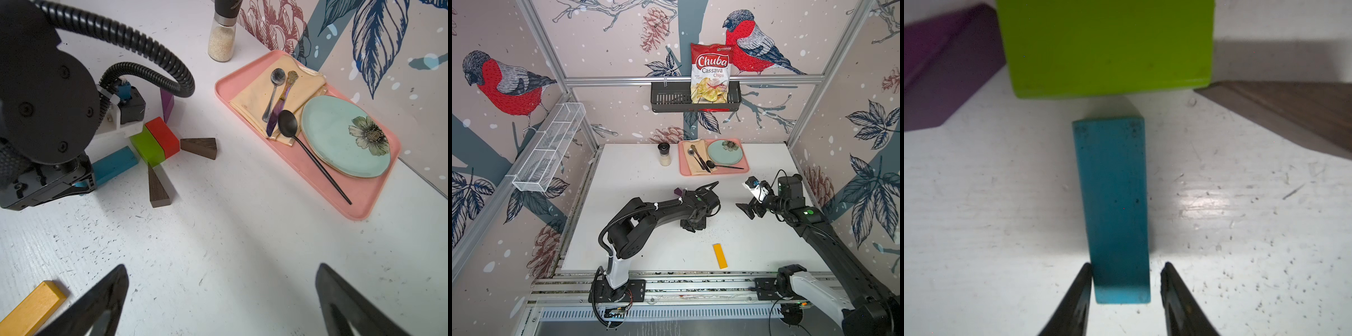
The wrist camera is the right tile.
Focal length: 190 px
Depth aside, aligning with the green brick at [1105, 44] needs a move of 0.2 inches left and 3.6 inches up.
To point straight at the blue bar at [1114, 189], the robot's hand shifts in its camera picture up.
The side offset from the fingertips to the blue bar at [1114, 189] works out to 0.2 inches left.
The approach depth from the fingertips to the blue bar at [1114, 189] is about 0.2 inches.
